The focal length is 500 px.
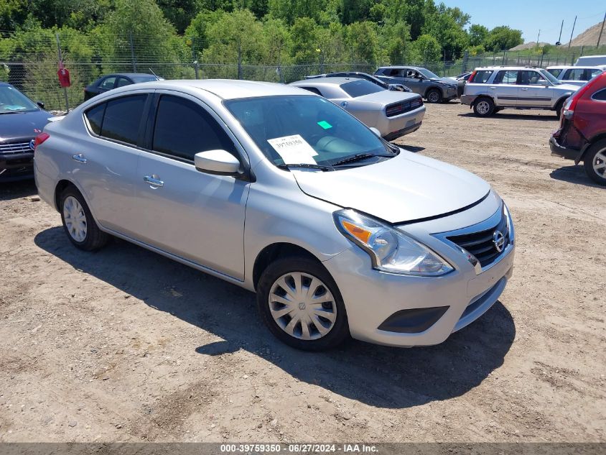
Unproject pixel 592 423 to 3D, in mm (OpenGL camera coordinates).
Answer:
(1637, -1103, -2833)

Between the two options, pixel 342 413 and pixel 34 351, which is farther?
pixel 34 351

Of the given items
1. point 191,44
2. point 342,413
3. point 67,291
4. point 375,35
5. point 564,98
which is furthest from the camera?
point 375,35

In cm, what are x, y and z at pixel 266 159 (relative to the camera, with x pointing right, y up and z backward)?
(-26, 48, -356)

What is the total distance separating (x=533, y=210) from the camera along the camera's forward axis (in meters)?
6.76

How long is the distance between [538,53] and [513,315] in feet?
203

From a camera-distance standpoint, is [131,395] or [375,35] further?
[375,35]

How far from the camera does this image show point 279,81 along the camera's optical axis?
78.2ft

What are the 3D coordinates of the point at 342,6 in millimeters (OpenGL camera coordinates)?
(6058, 34244, -77630)

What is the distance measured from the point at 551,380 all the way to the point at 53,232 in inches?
212

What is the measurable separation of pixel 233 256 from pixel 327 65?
25398mm

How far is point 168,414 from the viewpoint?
115 inches

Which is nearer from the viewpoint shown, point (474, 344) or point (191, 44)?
point (474, 344)

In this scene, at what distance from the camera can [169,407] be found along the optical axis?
297 cm

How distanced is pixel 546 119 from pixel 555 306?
49.1 ft

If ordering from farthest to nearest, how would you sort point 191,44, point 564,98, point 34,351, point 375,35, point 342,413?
point 375,35 → point 191,44 → point 564,98 → point 34,351 → point 342,413

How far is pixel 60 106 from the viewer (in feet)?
58.1

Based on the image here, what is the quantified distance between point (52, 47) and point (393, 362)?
1963 cm

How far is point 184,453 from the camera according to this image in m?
2.62

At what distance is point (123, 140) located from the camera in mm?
4487

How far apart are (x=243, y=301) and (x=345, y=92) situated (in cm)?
773

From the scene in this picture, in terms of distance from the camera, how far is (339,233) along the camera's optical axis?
308 centimetres

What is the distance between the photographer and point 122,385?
3.17m
